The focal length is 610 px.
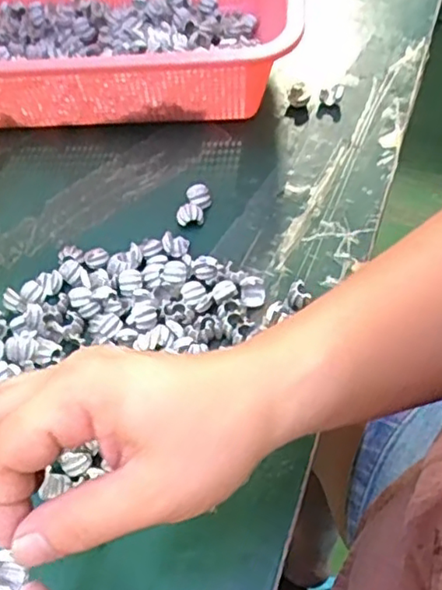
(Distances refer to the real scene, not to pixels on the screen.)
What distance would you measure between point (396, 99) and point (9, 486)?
1.269ft

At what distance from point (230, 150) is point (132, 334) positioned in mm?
167

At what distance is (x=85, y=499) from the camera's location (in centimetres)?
19.8

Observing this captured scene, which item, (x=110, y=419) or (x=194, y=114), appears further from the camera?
(x=194, y=114)

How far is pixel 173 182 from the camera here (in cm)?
42.0

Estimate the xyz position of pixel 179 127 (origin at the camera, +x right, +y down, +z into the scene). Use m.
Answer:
(-0.031, -0.120, 0.448)

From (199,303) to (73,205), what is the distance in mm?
126

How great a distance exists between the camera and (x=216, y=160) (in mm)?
433

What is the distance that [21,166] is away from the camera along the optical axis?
43.6 cm

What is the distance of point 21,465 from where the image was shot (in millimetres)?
198

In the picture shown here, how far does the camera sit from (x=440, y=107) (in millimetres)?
1460

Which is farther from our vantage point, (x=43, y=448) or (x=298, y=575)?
(x=298, y=575)

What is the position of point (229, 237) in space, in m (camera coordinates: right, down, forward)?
(0.005, -0.036, 0.395)

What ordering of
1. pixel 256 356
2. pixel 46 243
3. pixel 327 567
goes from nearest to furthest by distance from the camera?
pixel 256 356 → pixel 46 243 → pixel 327 567

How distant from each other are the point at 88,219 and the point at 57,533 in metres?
0.252

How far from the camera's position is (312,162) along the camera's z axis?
42.9 cm

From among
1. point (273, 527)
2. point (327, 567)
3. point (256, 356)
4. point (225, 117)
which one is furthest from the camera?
point (327, 567)

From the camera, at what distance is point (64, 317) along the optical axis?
13.87 inches

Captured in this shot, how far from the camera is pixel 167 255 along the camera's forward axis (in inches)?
14.83

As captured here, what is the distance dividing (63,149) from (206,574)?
1.006ft

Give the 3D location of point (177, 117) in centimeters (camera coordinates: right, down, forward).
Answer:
(-3.2, -12.4, 44.0)

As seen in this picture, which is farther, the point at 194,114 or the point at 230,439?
the point at 194,114

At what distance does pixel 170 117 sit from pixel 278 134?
0.260 ft
